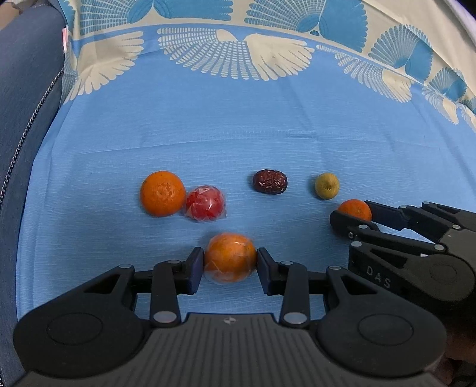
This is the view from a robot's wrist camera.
Compared to the red fruit at (205, 202), is the smaller orange at (357, 208) more to the left or to the right in this photo?
Options: right | left
Answer: right
The dark red date is where the smaller orange at (357, 208) has to end up. Which way does it move, left or right?
Options: left | right
Answer: left
camera fixed. does the small yellow-green fruit at (326, 186) move left or right to get centred horizontally?
Options: left | right
Answer: left
Is the red fruit at (205, 202) narrow enough to fit between fingers that open to 7 cm?
Options: No | Yes
Answer: Yes
Would a 5 cm gap between the fingers be too small for the dark red date?
Options: No | Yes
Answer: No
